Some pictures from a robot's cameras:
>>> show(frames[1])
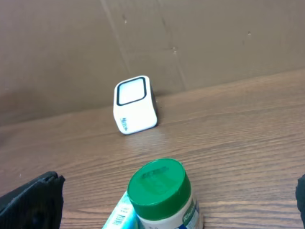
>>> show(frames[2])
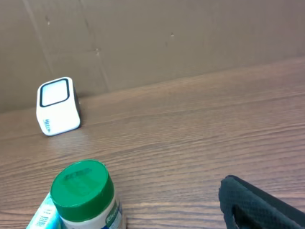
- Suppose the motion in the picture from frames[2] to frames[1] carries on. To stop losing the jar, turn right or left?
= right
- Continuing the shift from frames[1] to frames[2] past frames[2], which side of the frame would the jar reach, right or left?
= left
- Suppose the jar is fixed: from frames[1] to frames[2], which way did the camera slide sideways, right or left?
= right
